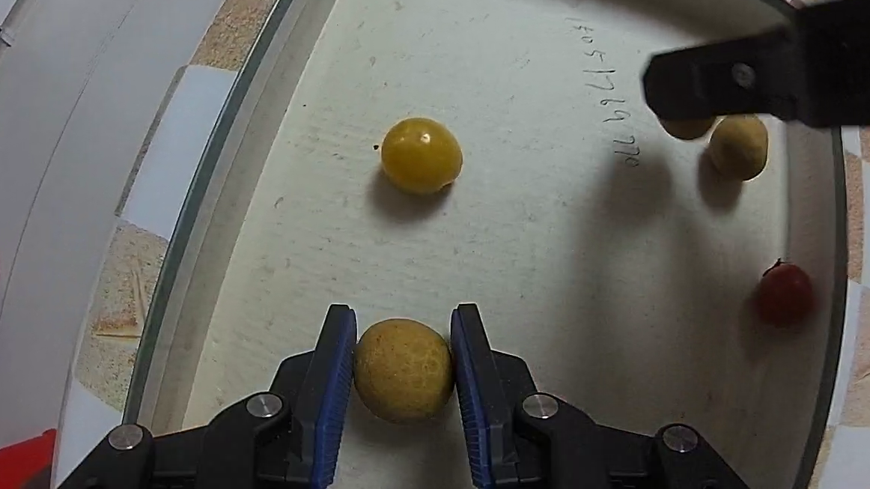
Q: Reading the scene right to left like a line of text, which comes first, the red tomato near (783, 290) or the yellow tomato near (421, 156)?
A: The red tomato.
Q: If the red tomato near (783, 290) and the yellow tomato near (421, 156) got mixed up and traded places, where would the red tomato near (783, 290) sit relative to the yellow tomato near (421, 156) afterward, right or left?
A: Left.
